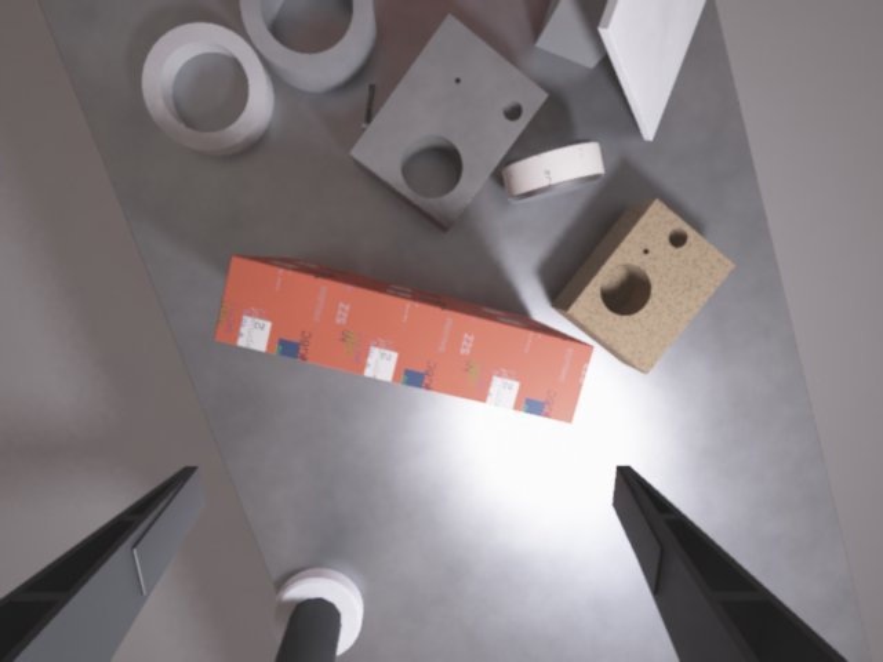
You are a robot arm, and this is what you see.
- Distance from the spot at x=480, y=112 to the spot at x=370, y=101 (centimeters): 11 cm
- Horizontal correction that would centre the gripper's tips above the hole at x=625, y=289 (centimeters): 19 cm
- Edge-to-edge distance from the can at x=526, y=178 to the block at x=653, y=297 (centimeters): 5 cm
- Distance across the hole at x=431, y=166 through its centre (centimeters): 5 cm
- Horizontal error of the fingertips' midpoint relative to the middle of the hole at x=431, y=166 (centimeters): 14 cm
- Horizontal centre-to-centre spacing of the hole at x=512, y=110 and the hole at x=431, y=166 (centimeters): 8 cm
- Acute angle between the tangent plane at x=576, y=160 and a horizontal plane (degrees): 13 degrees
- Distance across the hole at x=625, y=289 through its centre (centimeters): 5 cm
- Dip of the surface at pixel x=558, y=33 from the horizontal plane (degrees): 90 degrees
